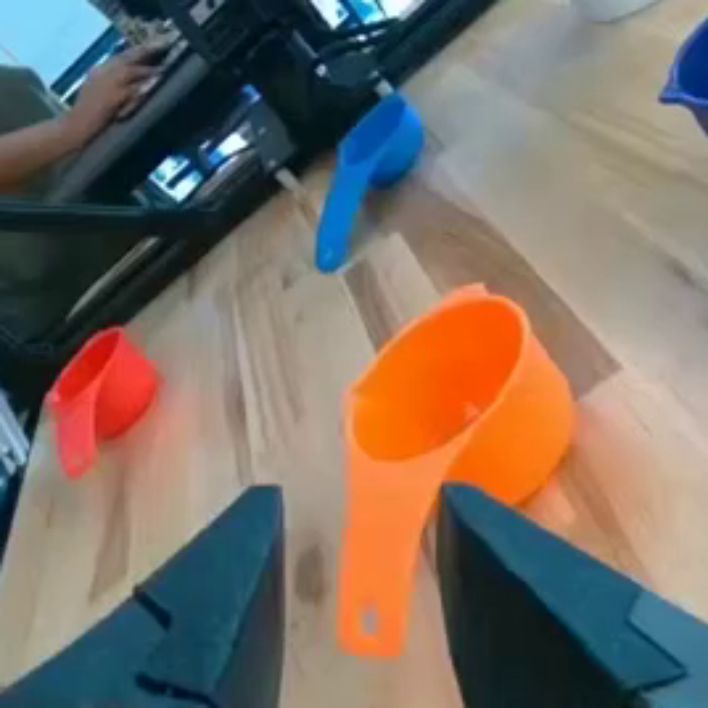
Query: Could you tell me the width of the orange cup at (104, 387)? (Unit: m) Digits only.
Result: 0.087
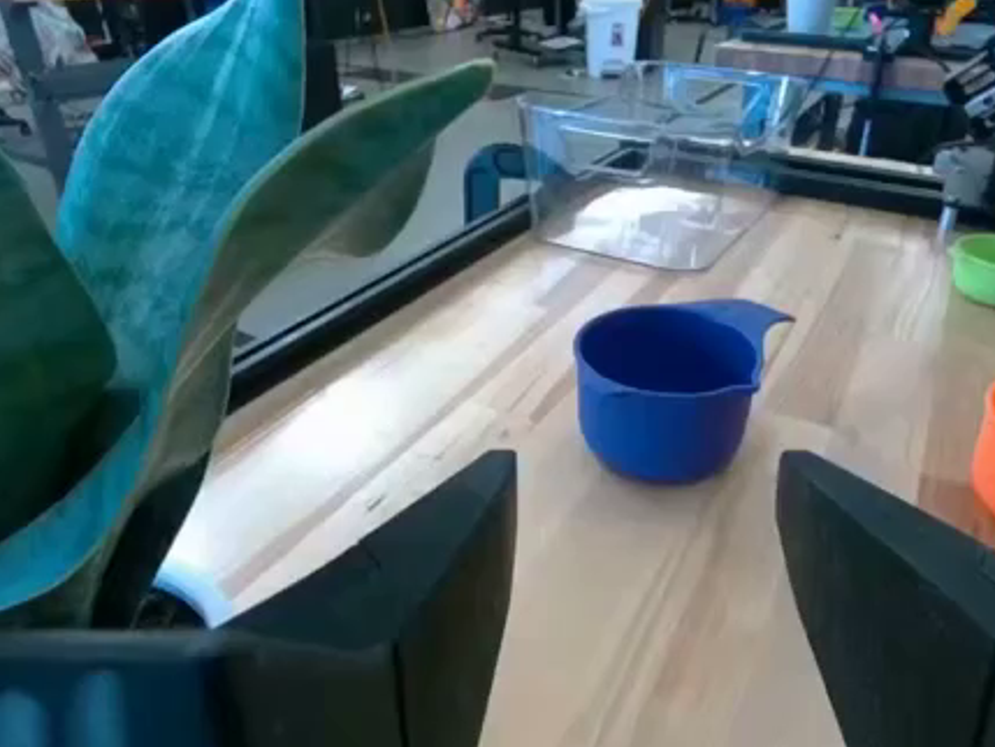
Query: Could you tell me the width of the small blue cup at (669, 358)? (Unit: m) Digits only.
Result: 0.076
